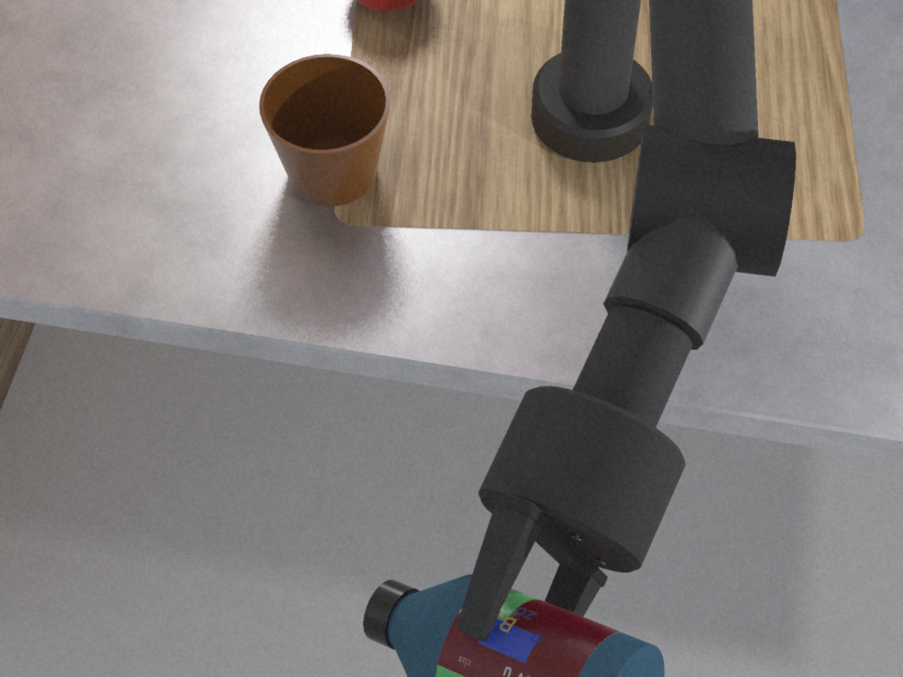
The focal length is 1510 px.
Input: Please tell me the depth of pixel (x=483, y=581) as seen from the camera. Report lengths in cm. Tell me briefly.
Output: The camera is 64.9 cm from pixel (x=483, y=581).
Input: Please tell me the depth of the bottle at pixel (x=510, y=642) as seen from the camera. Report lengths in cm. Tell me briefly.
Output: The camera is 64.5 cm from the bottle at pixel (x=510, y=642).
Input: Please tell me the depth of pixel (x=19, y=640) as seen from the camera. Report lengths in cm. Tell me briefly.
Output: The camera is 168.0 cm from pixel (x=19, y=640).
